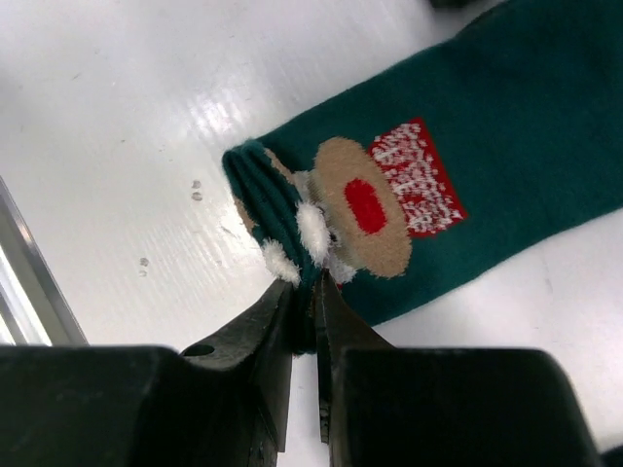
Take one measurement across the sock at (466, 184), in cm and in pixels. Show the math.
Physical span: about 8.1 cm
Edges: (405, 61), (503, 259)
Span in the image = sqrt((503 - 405)^2 + (259 - 61)^2) = 221 px
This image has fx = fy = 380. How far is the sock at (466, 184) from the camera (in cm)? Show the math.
Distance = focal length * physical span / span in the image = 380 * 8.1 / 221 = 13.9 cm
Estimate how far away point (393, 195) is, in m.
0.139
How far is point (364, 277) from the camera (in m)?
0.142
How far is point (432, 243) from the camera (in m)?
0.138
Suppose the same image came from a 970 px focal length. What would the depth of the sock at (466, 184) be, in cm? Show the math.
Distance = focal length * physical span / span in the image = 970 * 8.1 / 221 = 35.6 cm
